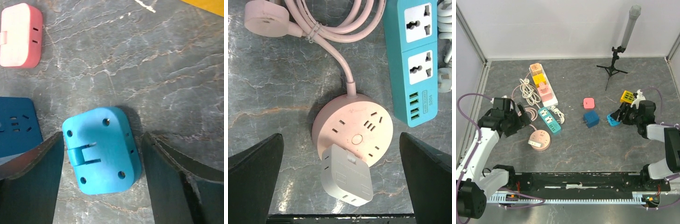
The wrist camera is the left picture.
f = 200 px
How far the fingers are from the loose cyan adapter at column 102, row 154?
I estimate 1.5 cm.
